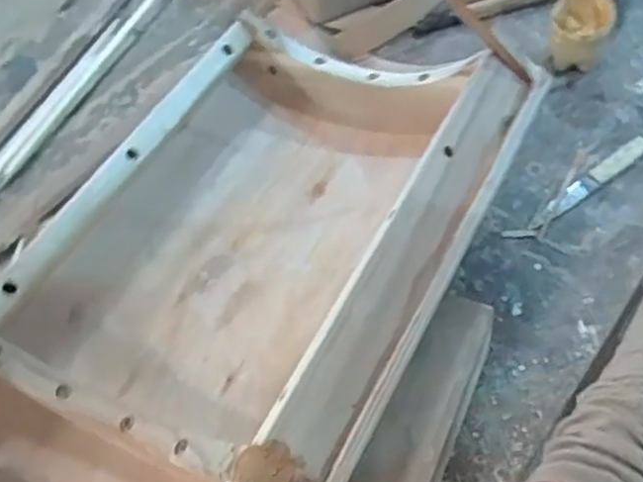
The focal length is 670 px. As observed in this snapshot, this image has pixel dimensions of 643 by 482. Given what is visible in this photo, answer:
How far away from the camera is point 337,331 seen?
373 millimetres

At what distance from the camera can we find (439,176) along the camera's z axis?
1.424 ft

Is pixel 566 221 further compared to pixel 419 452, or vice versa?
pixel 566 221

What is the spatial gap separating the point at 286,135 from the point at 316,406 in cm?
32.3

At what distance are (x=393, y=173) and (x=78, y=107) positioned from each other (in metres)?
0.314

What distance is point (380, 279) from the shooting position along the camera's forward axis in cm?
39.2

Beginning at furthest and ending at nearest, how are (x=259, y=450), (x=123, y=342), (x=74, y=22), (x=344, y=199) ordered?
(x=74, y=22) > (x=344, y=199) > (x=123, y=342) > (x=259, y=450)

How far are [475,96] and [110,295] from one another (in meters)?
0.307

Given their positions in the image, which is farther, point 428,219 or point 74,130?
point 74,130

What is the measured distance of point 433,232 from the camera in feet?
1.380

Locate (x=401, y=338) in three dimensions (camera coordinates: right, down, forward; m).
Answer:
(0.047, 0.057, 0.386)

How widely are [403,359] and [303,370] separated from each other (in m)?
0.061

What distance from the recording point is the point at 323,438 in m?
0.350

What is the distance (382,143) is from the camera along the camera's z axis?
600mm

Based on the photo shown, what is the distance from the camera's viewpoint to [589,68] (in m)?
0.639

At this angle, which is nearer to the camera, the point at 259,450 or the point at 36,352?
the point at 259,450

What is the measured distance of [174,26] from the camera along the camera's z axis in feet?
2.452

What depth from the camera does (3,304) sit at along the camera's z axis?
1.561ft

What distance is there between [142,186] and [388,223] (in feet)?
0.810

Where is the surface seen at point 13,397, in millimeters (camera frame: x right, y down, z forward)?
(-207, 107, 480)

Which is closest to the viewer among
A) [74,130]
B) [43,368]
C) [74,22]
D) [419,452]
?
[419,452]

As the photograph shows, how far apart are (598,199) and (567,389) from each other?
0.586 ft

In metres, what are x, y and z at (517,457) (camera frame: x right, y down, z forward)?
(0.134, 0.148, 0.442)
